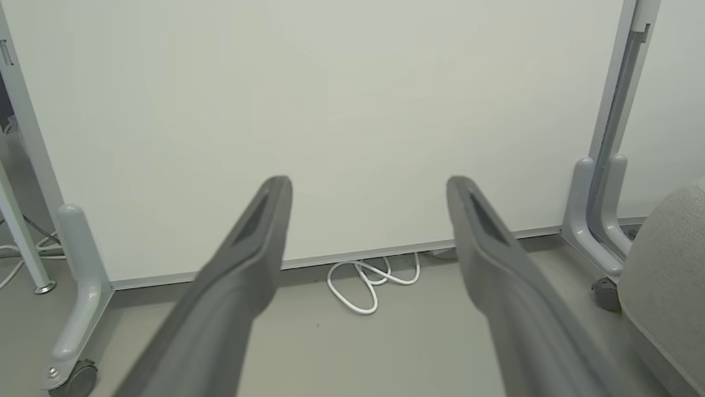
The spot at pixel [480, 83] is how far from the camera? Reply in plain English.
It's roughly 689 millimeters from the lens.
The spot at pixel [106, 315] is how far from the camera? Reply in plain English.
It's roughly 834 millimeters from the lens.
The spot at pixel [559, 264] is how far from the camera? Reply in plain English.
It's roughly 884 millimeters from the lens.
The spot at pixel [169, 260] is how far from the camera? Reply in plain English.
It's roughly 786 millimeters from the lens.
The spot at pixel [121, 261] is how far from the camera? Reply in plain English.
It's roughly 775 millimeters from the lens.
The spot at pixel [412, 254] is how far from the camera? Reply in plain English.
It's roughly 943 millimeters from the lens.
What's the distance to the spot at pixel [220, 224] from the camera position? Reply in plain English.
The spot at pixel [220, 224] sits about 761 millimeters away.
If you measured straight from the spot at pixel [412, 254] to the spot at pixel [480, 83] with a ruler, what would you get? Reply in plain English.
Best guess: 425 millimeters.
